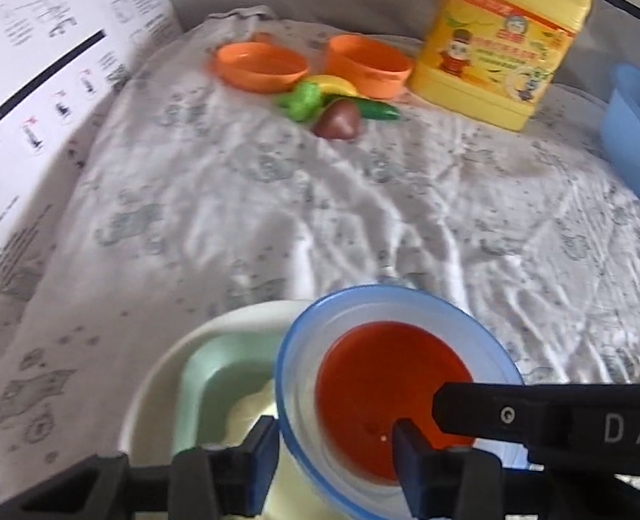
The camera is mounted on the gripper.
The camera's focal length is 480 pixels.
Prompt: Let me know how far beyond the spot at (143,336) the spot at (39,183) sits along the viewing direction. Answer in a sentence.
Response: The spot at (39,183) is farther by 72 mm.

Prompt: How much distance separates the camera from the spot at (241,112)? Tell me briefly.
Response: Around 411 mm.

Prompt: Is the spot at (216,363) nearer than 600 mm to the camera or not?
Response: Yes

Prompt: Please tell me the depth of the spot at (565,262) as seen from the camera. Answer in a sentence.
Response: I'd say 381 mm.

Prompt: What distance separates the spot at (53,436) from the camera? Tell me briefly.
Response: About 204 mm.

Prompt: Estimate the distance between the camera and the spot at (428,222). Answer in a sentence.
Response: I'd estimate 361 mm.

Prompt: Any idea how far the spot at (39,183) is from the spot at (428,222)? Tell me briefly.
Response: Around 309 mm, point to point.

